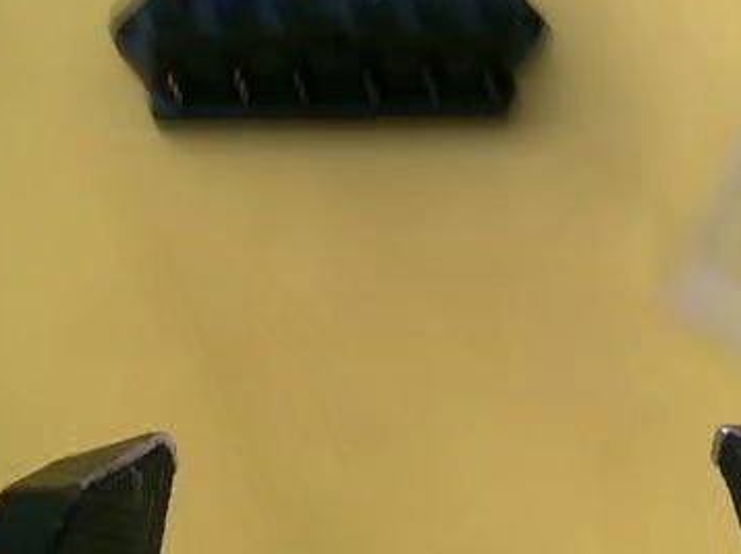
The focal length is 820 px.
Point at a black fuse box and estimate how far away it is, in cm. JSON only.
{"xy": [281, 15], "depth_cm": 18.6}
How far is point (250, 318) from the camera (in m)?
0.196
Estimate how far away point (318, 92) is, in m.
0.204
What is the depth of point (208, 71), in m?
0.197
